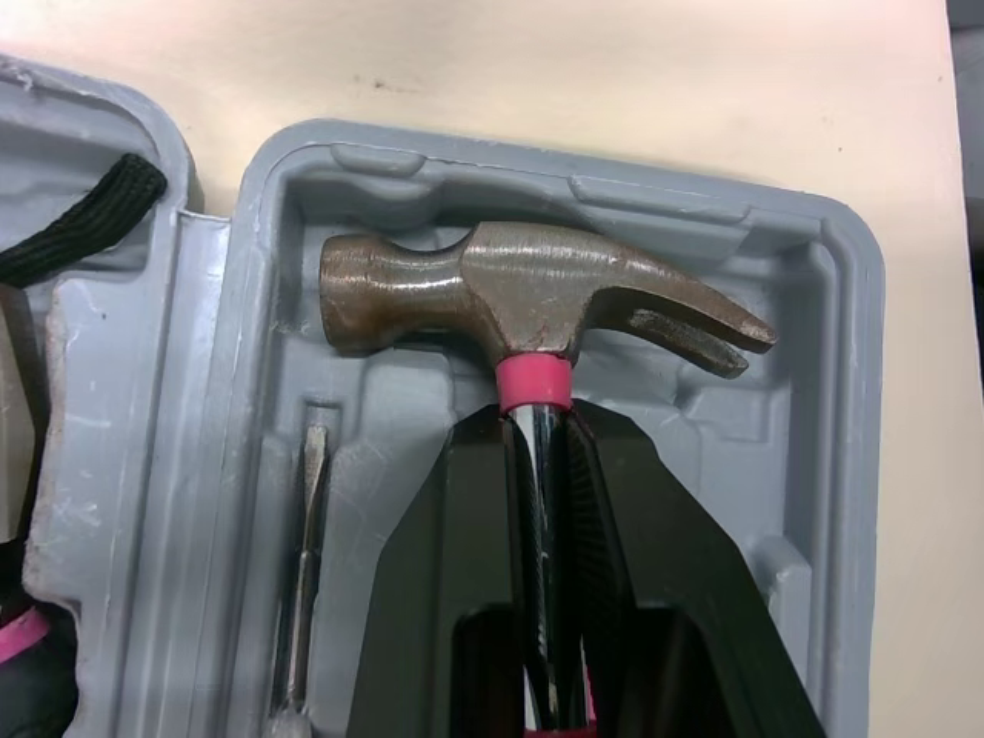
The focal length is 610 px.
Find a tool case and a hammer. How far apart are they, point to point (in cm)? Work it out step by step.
Tool case: at (189, 357), depth ≈ 10.4 cm
Hammer: at (525, 288), depth ≈ 9.8 cm
Gap across the image ≈ 5.9 cm
Depth gap = 10.4 - 9.8 = 0.6 cm
Total distance = sqrt(gap across the image^2 + depth gap^2) = sqrt(5.9^2 + 0.6^2) = 5.9 cm
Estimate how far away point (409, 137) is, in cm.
10.6
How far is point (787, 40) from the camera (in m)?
0.132
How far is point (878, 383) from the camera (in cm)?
11.3
